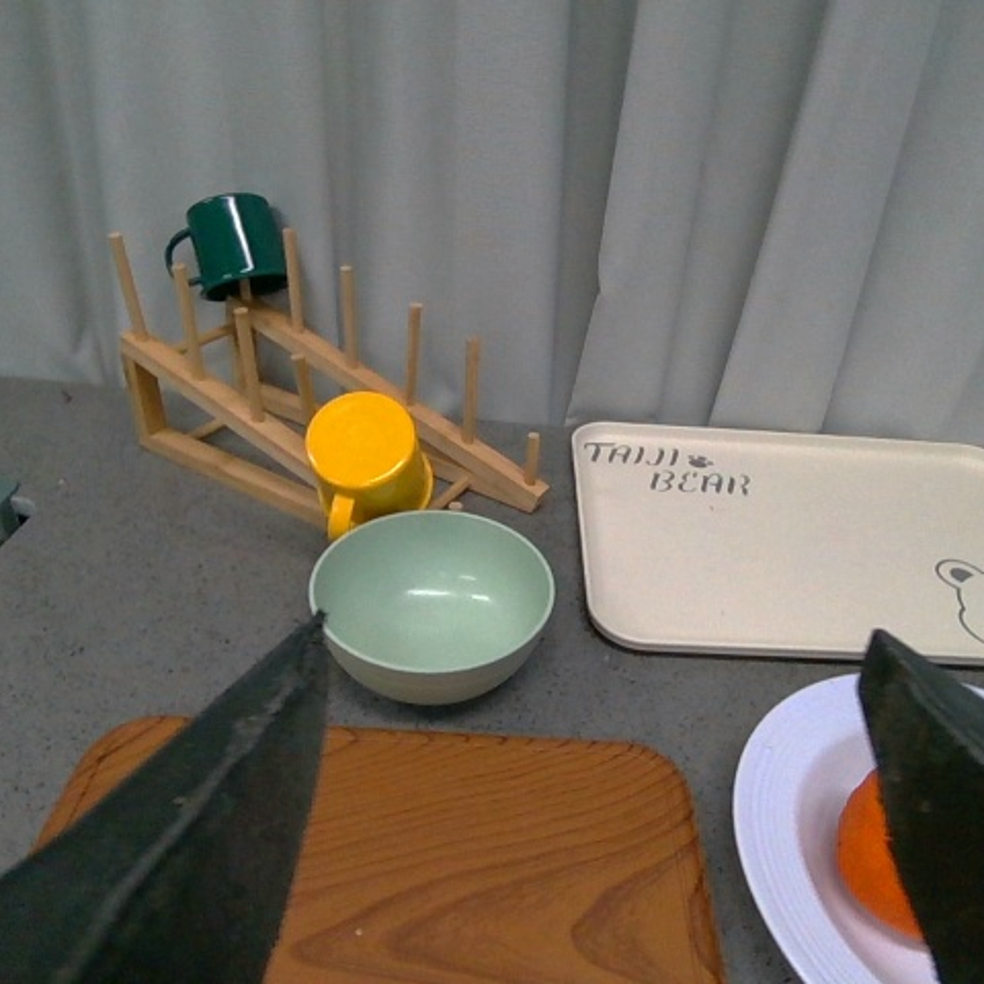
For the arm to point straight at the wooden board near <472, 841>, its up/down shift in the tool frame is 26.0 cm down.
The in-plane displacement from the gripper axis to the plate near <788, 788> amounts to 12.6 cm right and 25.2 cm down.
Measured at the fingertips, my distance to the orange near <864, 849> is 31.9 cm.
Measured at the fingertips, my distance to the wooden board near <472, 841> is 31.3 cm.
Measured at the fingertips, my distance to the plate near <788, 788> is 34.4 cm.
